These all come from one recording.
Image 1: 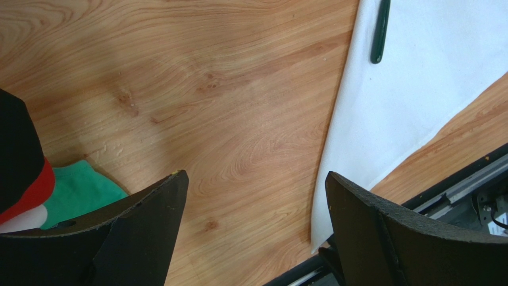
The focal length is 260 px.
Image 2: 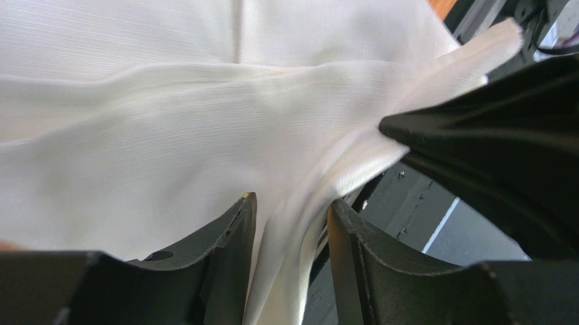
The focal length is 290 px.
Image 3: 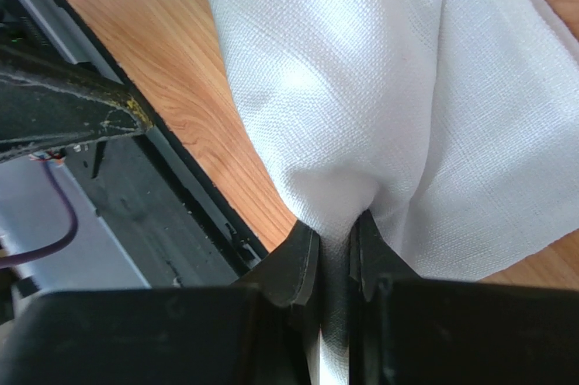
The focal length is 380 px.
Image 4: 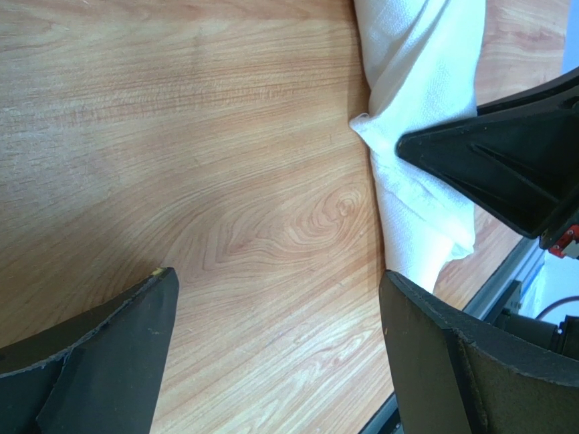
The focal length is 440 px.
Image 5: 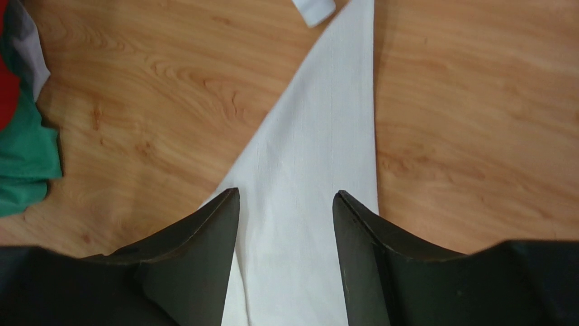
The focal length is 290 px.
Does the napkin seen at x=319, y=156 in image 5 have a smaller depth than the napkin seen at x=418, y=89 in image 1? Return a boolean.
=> True
